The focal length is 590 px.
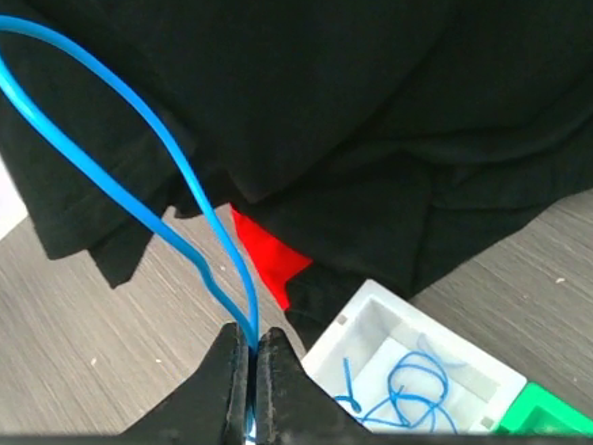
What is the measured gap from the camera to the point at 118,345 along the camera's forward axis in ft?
1.74

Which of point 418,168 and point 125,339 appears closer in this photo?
point 418,168

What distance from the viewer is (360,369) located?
451 millimetres

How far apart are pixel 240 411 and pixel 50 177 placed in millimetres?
189

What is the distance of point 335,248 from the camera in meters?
0.47

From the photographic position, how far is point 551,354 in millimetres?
422

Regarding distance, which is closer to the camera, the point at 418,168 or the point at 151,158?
the point at 151,158

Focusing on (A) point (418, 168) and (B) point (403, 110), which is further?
(A) point (418, 168)

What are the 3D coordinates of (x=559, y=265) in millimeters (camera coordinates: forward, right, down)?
(453, 198, 33)

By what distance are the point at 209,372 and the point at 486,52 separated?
0.30 metres

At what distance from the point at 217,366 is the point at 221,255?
441 mm

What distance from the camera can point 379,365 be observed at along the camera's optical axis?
1.475 ft

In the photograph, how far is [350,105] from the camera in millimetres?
337

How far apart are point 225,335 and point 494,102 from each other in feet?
1.06

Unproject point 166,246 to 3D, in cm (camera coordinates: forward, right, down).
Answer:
(57.3, -12.9, 2.4)

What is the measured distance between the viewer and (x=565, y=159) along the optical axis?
16.91 inches

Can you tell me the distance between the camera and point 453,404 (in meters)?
0.42

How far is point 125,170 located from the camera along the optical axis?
0.830 feet

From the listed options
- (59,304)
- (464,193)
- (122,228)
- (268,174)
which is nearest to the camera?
(122,228)

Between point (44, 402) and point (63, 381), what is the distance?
2.6cm

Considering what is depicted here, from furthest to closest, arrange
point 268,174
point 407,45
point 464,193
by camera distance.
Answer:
point 464,193, point 268,174, point 407,45

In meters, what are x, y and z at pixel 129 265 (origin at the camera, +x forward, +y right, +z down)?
(0.292, -0.085, 0.022)

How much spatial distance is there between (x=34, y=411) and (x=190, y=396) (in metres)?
0.51
